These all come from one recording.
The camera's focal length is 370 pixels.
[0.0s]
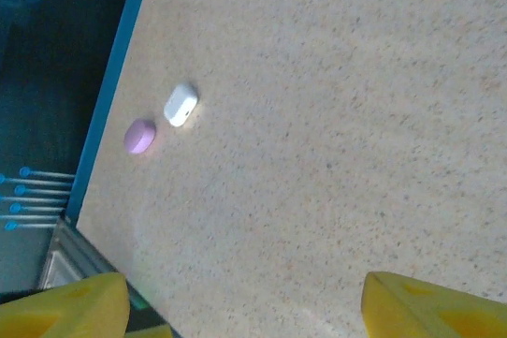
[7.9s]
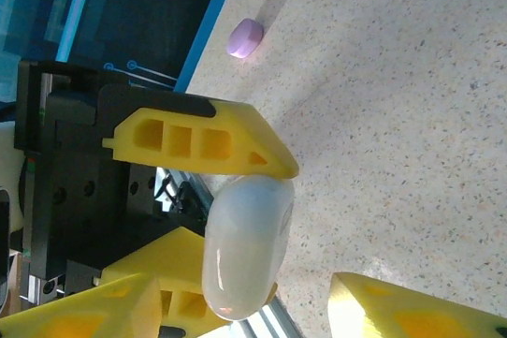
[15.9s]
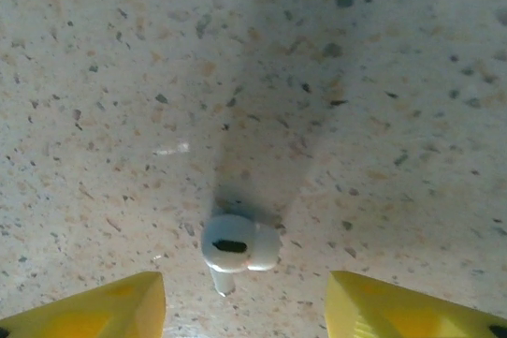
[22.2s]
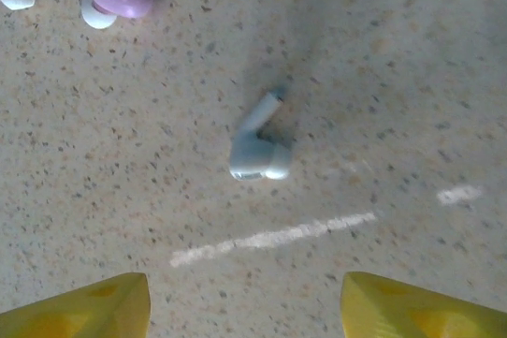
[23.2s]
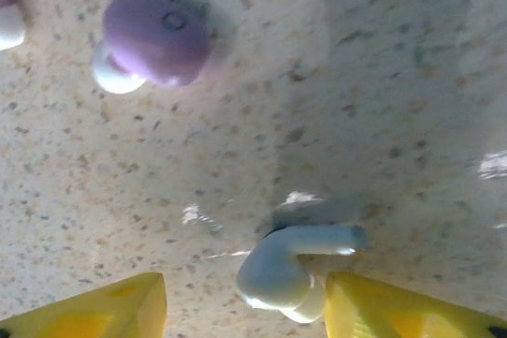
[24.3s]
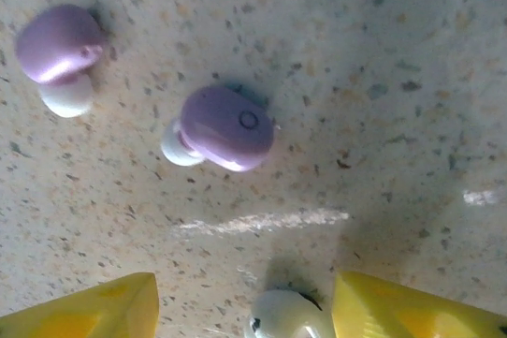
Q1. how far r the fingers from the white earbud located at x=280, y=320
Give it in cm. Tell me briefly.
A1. The white earbud located at x=280, y=320 lies roughly 1.7 cm from the fingertips.

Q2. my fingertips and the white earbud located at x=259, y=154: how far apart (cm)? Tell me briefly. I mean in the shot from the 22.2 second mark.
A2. The distance from the fingertips to the white earbud located at x=259, y=154 is 4.9 cm.

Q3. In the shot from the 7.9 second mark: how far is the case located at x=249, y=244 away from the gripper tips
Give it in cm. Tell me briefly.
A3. The gap between the jaw tips and the case located at x=249, y=244 is about 1.3 cm.

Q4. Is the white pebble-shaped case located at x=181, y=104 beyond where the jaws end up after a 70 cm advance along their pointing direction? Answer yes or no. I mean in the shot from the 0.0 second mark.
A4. No.

